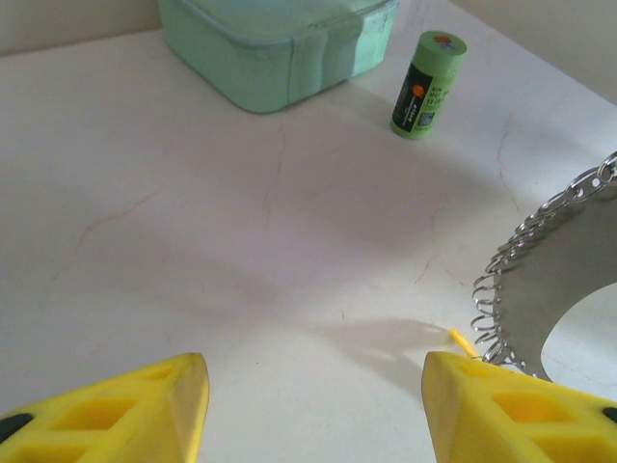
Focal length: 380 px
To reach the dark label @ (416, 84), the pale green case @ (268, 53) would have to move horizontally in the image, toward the right.
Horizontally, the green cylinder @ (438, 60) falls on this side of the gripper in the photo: right
